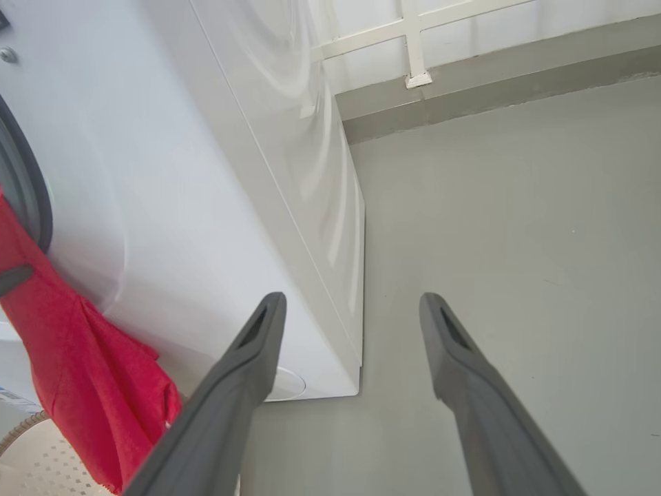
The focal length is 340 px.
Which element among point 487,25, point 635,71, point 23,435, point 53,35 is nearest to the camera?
point 53,35

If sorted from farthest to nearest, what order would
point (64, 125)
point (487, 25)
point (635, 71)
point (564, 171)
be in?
point (487, 25)
point (635, 71)
point (564, 171)
point (64, 125)

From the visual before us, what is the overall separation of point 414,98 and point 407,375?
31.64 inches

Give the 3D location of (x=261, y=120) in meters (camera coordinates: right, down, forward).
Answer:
(-0.055, -0.101, 0.279)

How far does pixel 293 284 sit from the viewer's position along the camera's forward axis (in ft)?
0.941

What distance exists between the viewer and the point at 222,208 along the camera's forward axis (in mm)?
238

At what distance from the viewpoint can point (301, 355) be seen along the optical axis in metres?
0.361

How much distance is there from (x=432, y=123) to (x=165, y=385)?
36.85 inches

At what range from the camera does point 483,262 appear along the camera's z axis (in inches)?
21.92

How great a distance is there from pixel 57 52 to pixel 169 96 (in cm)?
5.8

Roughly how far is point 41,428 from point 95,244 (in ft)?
0.993

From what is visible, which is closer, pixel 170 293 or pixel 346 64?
pixel 170 293

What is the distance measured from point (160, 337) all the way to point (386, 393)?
28.6cm

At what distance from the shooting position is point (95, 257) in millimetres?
307

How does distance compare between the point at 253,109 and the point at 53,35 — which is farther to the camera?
the point at 253,109

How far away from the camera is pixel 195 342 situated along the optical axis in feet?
1.172

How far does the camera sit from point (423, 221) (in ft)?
2.234

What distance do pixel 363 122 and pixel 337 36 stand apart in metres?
0.265

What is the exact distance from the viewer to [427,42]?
3.595 feet

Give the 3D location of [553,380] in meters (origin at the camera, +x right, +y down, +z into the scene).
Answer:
(0.269, 0.160, 0.387)

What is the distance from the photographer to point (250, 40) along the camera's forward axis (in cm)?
28.7

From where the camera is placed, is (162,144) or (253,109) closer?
(162,144)

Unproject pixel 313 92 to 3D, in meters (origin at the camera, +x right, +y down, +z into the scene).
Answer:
(-0.023, -0.206, 0.470)
